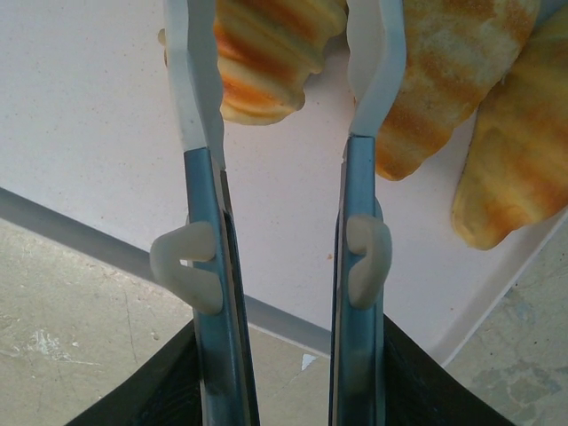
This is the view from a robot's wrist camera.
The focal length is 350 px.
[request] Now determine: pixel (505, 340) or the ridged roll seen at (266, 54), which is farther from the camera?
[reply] Pixel (505, 340)
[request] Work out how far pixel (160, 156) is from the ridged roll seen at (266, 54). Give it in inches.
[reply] Approximately 3.2 inches
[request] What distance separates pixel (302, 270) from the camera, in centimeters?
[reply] Approximately 20.5 centimeters
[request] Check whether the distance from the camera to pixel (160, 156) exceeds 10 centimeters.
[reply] Yes
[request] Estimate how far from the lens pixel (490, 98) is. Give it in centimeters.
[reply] Approximately 16.4 centimeters
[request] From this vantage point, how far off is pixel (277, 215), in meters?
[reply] Approximately 0.193 meters
